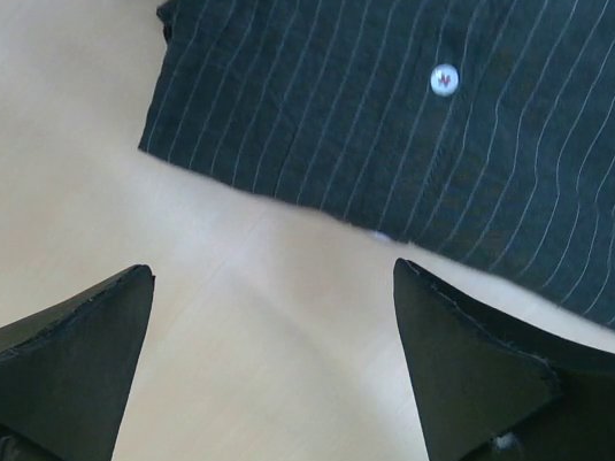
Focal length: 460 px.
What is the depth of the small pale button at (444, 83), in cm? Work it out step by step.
Physical size ≈ 1.3 cm
Edge pixels: (444, 64), (444, 95)
Size in the image = 95 − 64 = 31 px
Distance = focal length × physical size ÷ size in the image = 460 × 1.3 ÷ 31 = 19.3 cm
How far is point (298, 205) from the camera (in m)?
0.220
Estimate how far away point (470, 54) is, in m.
0.193
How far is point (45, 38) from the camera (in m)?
0.250
